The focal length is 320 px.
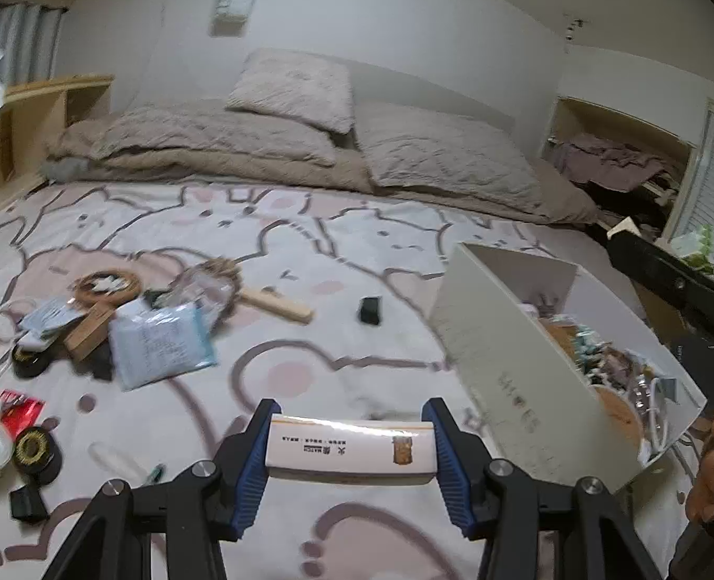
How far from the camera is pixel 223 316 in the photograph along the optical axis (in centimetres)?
33.9

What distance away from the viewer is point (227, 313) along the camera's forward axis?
1.131ft

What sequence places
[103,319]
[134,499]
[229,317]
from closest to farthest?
[134,499] < [103,319] < [229,317]

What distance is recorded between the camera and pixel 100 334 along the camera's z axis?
231 mm

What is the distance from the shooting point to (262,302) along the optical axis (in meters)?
0.359

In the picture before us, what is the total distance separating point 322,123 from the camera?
86.8cm

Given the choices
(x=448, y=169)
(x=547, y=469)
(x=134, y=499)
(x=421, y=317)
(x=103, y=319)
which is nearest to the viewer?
(x=134, y=499)

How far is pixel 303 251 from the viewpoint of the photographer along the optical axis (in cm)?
49.0

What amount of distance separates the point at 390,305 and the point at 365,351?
0.099m

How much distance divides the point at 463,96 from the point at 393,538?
146.9cm

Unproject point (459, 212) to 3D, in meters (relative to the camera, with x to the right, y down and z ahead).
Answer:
(0.278, -0.214, 0.832)

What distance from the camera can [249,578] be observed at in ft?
0.422

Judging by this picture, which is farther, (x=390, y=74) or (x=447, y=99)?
(x=447, y=99)

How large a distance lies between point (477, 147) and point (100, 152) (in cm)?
113.3

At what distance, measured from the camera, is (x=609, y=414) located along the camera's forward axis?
0.514 ft

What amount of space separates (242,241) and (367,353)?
0.286 meters

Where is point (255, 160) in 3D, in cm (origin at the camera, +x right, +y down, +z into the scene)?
(-25.1, -33.0, 73.8)

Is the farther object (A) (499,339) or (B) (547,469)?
(A) (499,339)

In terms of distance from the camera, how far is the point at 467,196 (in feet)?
3.055

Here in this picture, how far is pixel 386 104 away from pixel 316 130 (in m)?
0.335

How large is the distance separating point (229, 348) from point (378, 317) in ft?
0.555

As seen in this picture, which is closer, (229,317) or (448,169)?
(229,317)

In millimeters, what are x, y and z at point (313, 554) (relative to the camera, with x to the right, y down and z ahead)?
(-27, 167, 154)
